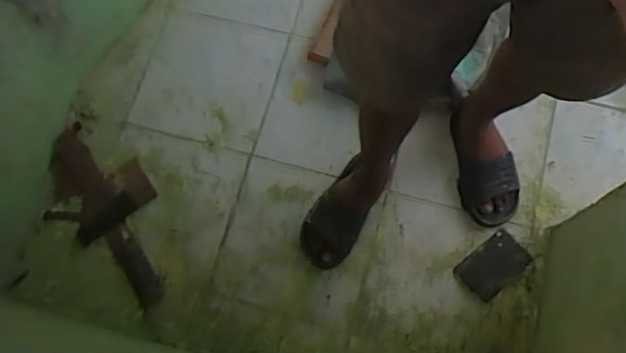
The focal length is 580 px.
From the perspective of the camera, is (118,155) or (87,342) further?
(118,155)

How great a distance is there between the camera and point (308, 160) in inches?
49.73

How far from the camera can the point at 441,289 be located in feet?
3.79

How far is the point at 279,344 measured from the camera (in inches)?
44.65

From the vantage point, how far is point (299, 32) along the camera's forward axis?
4.480 ft

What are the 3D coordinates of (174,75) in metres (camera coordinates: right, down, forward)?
(-0.322, -0.234, 1.335)

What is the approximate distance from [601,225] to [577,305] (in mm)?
138

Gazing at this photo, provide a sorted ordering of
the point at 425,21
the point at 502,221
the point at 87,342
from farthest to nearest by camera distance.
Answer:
1. the point at 502,221
2. the point at 87,342
3. the point at 425,21

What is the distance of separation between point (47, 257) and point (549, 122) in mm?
1094

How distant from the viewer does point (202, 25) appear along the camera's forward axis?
1.36 m

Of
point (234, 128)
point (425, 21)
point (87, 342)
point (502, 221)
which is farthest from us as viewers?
point (234, 128)

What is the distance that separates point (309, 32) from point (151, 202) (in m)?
0.54

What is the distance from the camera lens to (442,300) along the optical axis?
114.9cm

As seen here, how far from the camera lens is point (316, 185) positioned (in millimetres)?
1245

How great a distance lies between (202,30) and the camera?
1358 mm

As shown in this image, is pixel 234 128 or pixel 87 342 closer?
pixel 87 342

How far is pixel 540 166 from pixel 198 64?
0.80 m

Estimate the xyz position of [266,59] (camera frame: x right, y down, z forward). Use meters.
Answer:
(-0.110, -0.273, 1.348)

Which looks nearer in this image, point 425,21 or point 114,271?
point 425,21

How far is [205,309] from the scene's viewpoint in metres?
1.15

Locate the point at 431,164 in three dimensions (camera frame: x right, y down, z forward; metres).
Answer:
(0.255, -0.025, 1.242)

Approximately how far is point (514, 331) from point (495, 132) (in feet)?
1.30

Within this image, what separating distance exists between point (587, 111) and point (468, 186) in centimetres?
32.8
